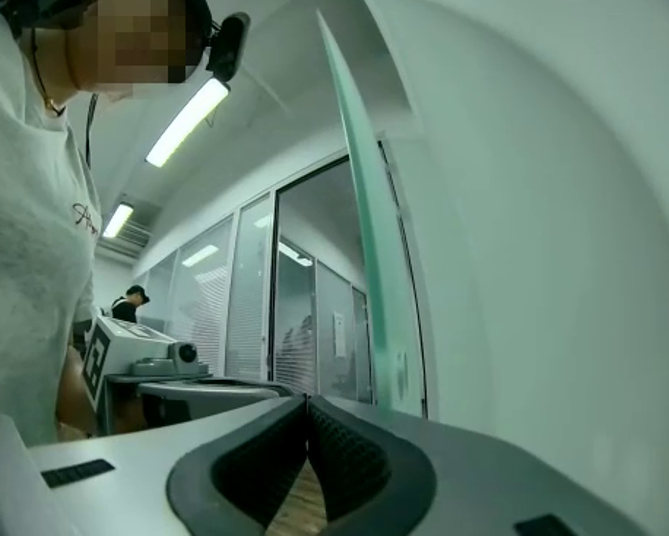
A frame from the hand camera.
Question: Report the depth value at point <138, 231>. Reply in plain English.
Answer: 3.15m or so.

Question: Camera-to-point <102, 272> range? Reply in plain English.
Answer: Approximately 2.93m.

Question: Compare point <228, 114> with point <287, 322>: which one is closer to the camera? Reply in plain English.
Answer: Going with point <287, 322>.

